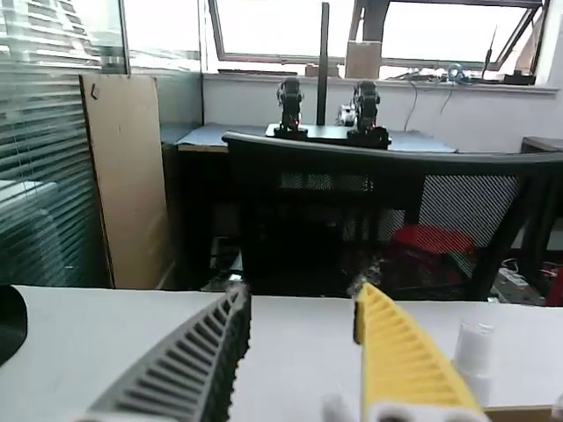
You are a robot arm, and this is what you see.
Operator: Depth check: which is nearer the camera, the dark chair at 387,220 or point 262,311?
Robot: point 262,311
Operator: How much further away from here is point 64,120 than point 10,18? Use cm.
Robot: 18.6
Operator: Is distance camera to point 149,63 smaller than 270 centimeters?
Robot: Yes.
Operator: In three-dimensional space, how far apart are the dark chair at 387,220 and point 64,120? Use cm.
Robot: 79.6
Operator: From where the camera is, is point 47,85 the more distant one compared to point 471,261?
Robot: Yes.
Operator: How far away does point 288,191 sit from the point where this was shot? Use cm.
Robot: 63.9
